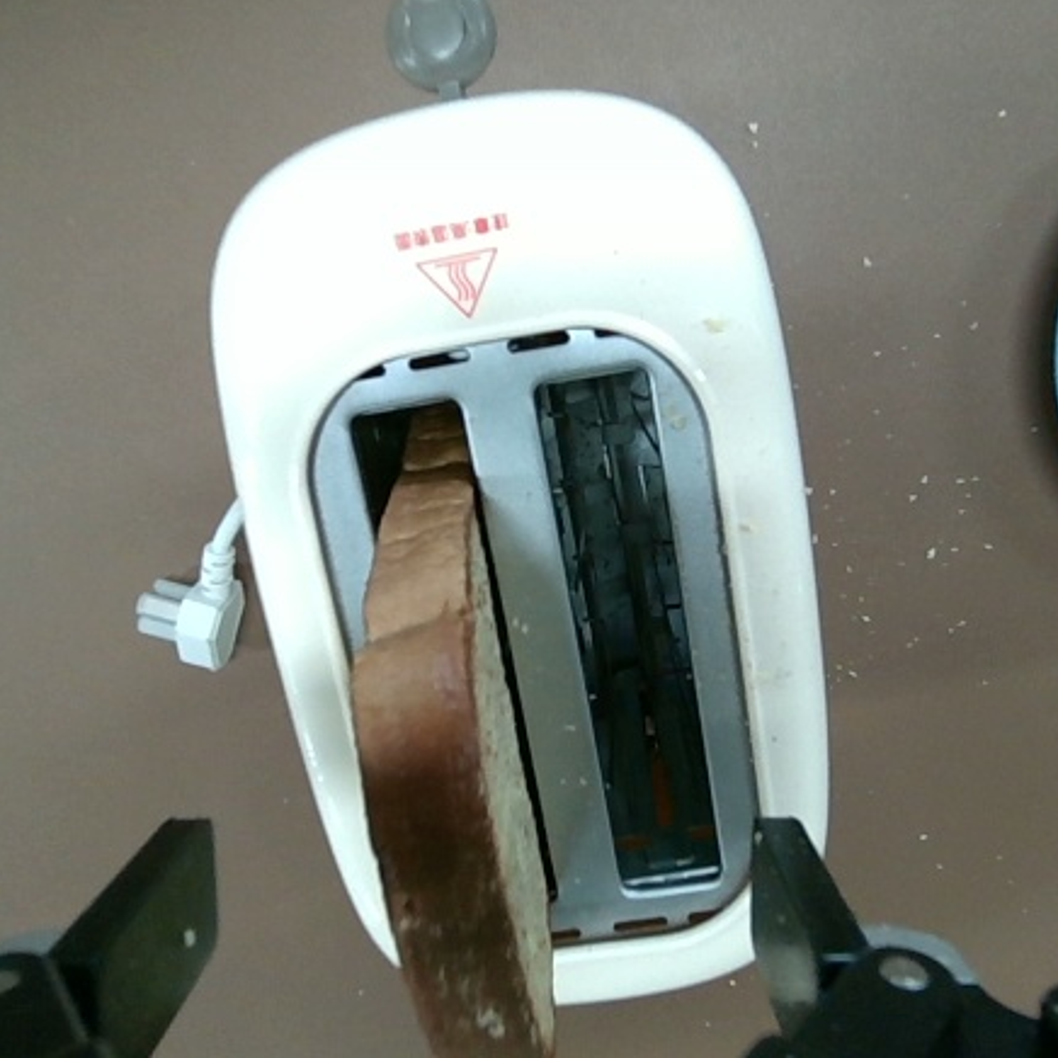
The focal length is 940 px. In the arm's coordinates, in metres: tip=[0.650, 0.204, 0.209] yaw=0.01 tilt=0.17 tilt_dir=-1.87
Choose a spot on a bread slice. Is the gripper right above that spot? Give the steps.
Bread slice: pixel (452, 826)
Where the gripper would land: (485, 842)
Offset right in the picture ≈ -0.003 m
Offset up in the picture ≈ 0.012 m
Picture right, in the arm's axes = (cos(yaw), sin(yaw)) = (cos(0.01), sin(0.01)) = (1.000, 0.010)
Picture up, in the arm's axes = (-sin(yaw), cos(yaw)) = (-0.010, 1.000)
Move = offset right * picture right + offset up * picture up = -0.003 * (1.000, 0.010) + 0.012 * (-0.010, 1.000) = (-0.003, 0.012) m
New position = tip + move = (0.650, 0.204) + (-0.003, 0.012) = (0.647, 0.216) m
Distance to move = sqrt((-0.003)^2 + 0.012^2) = 0.012 m
Lined up (within 0.02 m)? 0.012 < 0.02, so yes
